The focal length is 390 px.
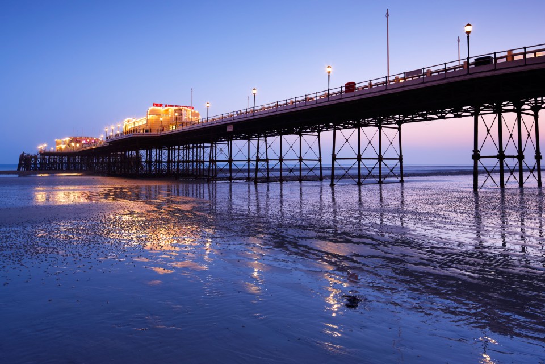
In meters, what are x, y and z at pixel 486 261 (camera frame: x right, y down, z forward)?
(4.54, 1.68, 8.20)

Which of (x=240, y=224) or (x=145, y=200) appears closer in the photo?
(x=240, y=224)

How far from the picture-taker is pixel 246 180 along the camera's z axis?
181ft

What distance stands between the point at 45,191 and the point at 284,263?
101ft

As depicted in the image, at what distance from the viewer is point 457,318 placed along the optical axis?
5223mm

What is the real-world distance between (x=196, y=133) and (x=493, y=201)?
143ft

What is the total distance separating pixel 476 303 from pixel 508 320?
619 millimetres

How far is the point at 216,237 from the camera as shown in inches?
452

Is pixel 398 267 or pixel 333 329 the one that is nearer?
pixel 333 329

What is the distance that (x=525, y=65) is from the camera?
20938mm

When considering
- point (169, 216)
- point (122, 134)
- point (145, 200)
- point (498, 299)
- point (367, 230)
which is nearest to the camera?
point (498, 299)

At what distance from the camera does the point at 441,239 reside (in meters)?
10.7

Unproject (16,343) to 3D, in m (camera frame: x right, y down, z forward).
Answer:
(-3.08, 1.94, 4.64)

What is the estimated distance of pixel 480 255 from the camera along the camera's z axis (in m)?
8.78

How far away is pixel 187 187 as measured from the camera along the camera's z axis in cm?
3825

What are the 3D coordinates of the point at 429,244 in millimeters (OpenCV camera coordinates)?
(4085, 1632, 10031)

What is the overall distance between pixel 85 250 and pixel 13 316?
14.8 ft

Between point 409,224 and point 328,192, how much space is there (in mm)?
16090

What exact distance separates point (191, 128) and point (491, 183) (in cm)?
3700

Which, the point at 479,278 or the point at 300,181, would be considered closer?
the point at 479,278

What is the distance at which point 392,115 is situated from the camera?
34.4 meters

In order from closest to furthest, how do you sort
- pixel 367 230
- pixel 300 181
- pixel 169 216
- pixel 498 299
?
pixel 498 299 → pixel 367 230 → pixel 169 216 → pixel 300 181

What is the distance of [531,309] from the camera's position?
5.45m
